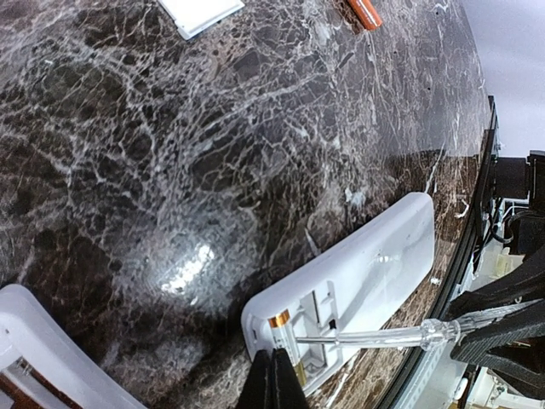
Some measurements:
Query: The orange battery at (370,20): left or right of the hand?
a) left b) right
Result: b
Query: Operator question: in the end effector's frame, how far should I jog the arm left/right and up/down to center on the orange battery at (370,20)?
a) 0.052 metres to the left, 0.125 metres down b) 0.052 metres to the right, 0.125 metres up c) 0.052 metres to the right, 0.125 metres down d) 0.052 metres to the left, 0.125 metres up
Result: b
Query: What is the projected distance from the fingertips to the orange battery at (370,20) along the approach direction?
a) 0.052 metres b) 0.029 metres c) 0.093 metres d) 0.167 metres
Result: c
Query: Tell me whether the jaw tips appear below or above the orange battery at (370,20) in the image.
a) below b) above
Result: a
